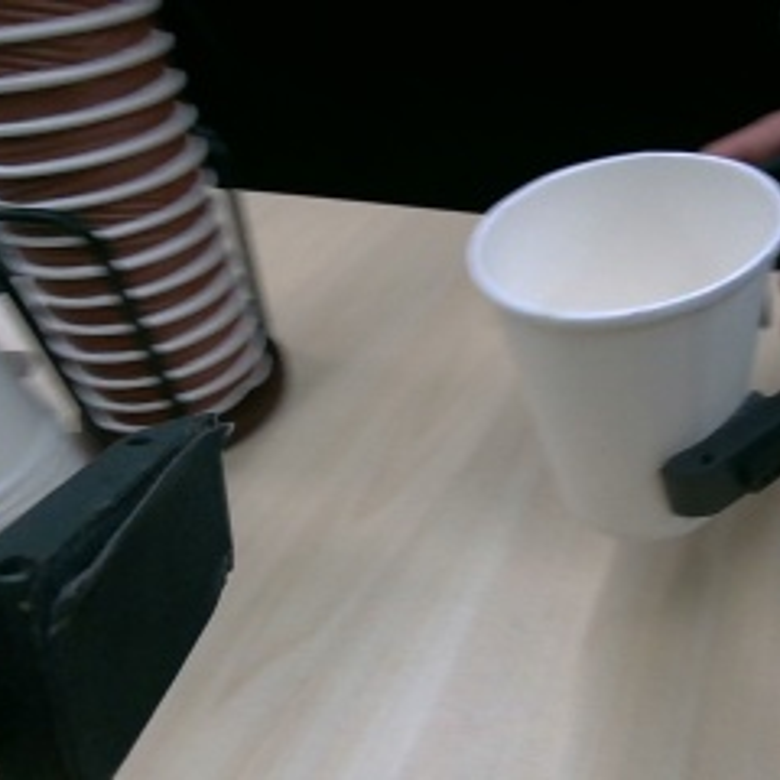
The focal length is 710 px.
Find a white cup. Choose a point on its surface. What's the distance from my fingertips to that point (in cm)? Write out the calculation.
Where the fingertips would meet: at (544, 437), depth: about 11.4 cm
White cup: at (625, 251), depth: about 20.5 cm
Ahead = object depth - fingertip depth = 20.5 - 11.4 = 9.1 cm
Right of the fingertips: about 3.2 cm
Down from the fingertips: about -4.8 cm
Distance = sqrt(ahead^2 + right^2 + down^2) = sqrt(9.1^2 + 3.2^2 + (-4.8)^2) = 10.8 cm
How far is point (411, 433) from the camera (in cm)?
33.6
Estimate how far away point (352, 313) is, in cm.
42.2
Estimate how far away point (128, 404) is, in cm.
31.7
